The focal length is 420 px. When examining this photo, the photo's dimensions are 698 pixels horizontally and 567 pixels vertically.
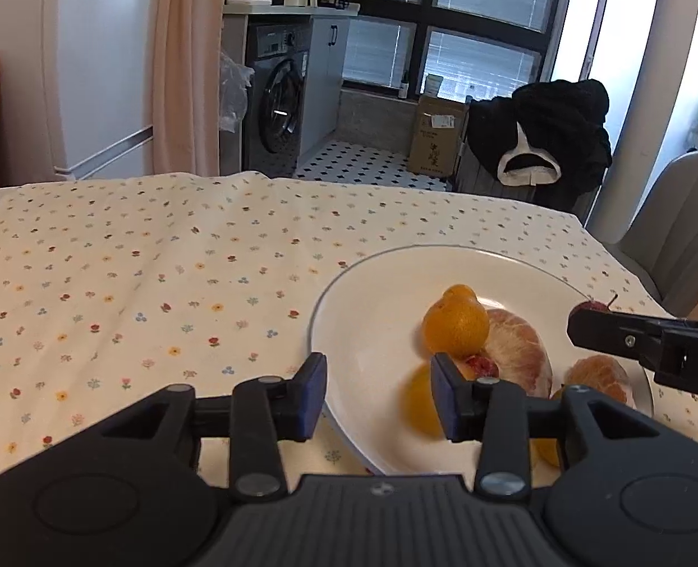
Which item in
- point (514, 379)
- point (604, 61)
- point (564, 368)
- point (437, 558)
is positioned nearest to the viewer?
point (437, 558)

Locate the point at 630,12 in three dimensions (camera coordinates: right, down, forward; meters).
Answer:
(1.002, -0.976, 1.009)

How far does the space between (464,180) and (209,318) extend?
1068mm

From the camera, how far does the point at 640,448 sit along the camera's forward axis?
58mm

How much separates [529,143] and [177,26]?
1.01m

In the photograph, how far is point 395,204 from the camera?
0.43 metres

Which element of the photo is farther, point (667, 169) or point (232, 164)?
point (232, 164)

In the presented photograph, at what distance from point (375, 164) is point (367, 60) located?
0.76 m

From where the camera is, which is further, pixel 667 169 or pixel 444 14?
pixel 444 14

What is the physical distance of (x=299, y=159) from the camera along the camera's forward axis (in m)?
2.23

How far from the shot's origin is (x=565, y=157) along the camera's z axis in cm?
98.9

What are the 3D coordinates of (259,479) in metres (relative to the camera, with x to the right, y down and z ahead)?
(-0.015, 0.033, 0.064)

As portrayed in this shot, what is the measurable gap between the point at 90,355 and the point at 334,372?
15.5cm

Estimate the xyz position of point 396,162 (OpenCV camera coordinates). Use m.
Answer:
(0.291, -0.757, 2.529)

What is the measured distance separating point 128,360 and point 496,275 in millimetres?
255

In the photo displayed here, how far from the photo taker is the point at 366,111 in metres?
2.58

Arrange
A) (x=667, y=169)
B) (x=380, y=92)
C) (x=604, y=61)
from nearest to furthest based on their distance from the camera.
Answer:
(x=667, y=169) → (x=604, y=61) → (x=380, y=92)

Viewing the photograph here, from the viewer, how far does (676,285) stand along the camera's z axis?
78.3 cm

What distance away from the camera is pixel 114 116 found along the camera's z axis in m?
0.85

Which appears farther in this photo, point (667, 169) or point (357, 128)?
point (357, 128)

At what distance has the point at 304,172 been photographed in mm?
2206

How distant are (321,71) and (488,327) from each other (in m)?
2.24

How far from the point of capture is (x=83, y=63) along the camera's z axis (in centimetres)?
67.9
